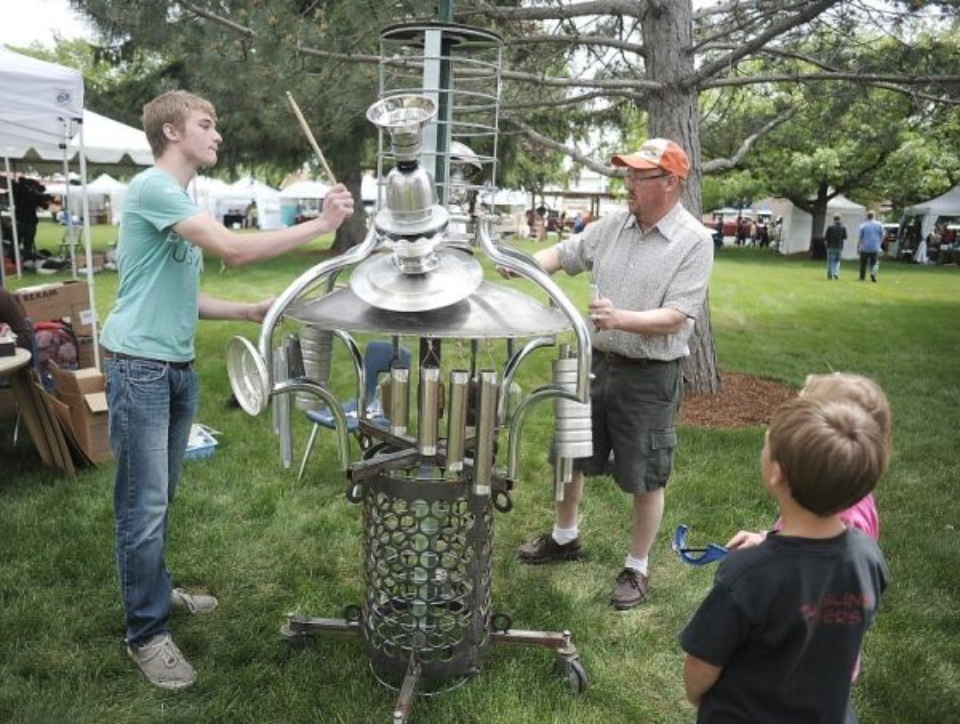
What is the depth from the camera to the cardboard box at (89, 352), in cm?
550.0
